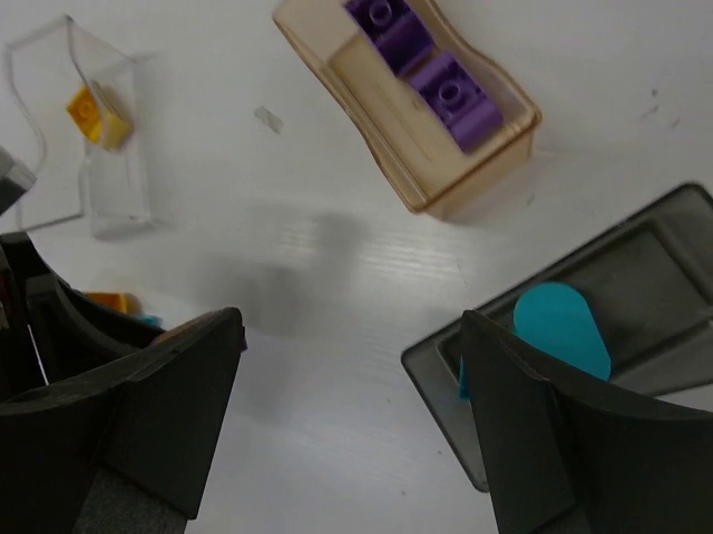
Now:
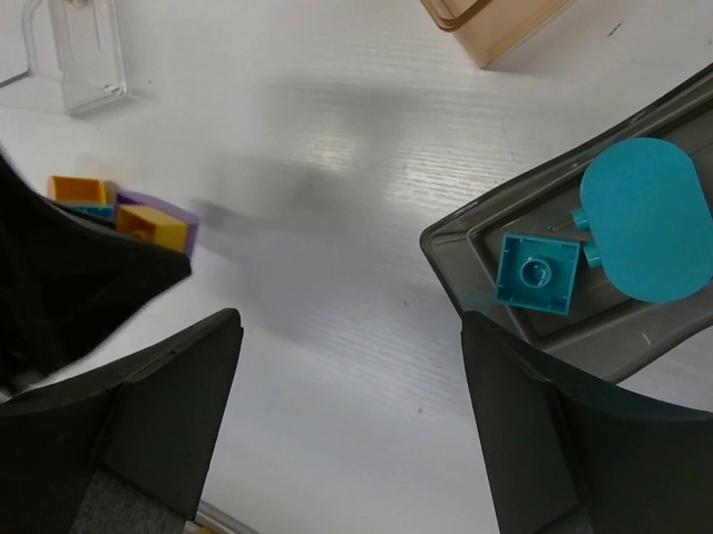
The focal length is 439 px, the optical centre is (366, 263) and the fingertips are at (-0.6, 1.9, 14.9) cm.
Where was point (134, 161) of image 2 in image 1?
[151, 276]
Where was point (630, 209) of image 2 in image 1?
[547, 331]
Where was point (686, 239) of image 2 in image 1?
[587, 352]
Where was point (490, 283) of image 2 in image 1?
[455, 383]
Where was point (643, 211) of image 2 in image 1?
[556, 332]
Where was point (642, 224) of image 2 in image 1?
[556, 341]
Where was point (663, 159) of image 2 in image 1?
[566, 296]
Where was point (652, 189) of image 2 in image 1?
[560, 317]
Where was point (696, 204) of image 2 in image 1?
[590, 325]
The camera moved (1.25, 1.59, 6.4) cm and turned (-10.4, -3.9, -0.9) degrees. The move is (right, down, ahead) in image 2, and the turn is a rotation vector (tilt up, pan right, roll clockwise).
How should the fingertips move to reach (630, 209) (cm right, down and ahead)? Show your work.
Same point in image 1: (547, 331)
Lens distortion: small
Without the rotation = (547, 331) rotated by (10.4, 3.9, 0.9) degrees = (580, 255)
Parallax in x = 580 − 630 = -50 px
Pixels from centre = 580 − 366 = 214 px
Depth = (focal length × move right − pixels from centre × move ahead) ÷ parallax = (439 × 1.25 − 214 × 6.4) ÷ (-50) = (548.75 − 1369.6) ÷ (-50) = -820.85 ÷ (-50) = 16.4 cm
Right of the camera ≈ 10.0 cm
Down from the camera ≈ -2.1 cm
From the fingertips = (right, down, depth) − fingertips = (10.0, -2.1, 16.4) − (-0.6, 1.9, 14.9) = (10.6, -4.0, 1.5) cm
Between the fingers? no
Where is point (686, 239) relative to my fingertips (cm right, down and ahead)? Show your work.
Same point in image 1: (587, 352)
Lens distortion: small
Without the rotation = (587, 352) rotated by (10.4, 3.9, 0.9) degrees = (620, 277)
Parallax in x = 620 − 686 = -66 px
Pixels from centre = 620 − 366 = 254 px
Depth = (focal length × move right − pixels from centre × move ahead) ÷ parallax = (439 × 1.25 − 254 × 6.4) ÷ (-66) = (548.75 − 1625.6) ÷ (-66) = -1076.85 ÷ (-66) = 16.3 cm
Right of the camera ≈ 12.1 cm
Down from the camera ≈ -0.9 cm
From the fingertips = (right, down, depth) − fingertips = (12.1, -0.9, 16.3) − (-0.6, 1.9, 14.9) = (12.7, -2.8, 1.4) cm
Between the fingers? no
